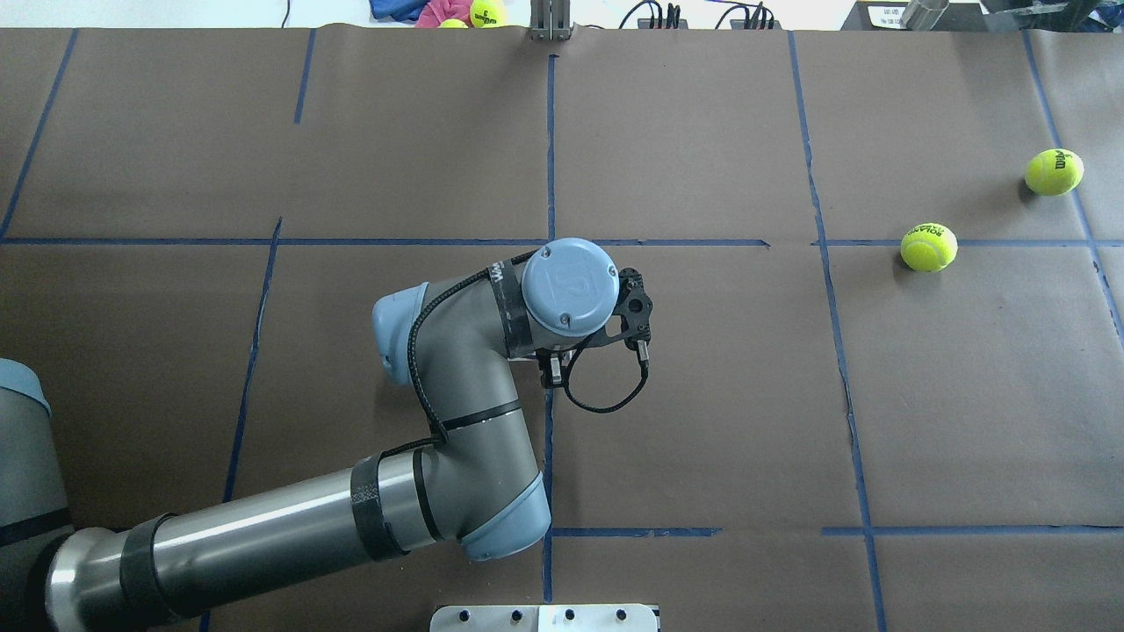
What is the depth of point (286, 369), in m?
0.82
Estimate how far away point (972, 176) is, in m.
0.94
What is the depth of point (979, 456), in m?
0.79
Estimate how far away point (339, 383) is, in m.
0.82
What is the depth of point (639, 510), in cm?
76.5
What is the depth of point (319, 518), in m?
0.47
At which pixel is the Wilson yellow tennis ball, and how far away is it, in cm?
(1051, 171), 89.0 cm
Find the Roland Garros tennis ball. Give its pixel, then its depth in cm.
(925, 247), 83.6 cm
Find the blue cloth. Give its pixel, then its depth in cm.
(383, 10), 117.4 cm
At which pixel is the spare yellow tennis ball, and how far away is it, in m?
(484, 13), 1.121 m
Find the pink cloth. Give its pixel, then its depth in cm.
(436, 11), 115.8 cm
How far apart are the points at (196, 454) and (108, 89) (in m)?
0.63
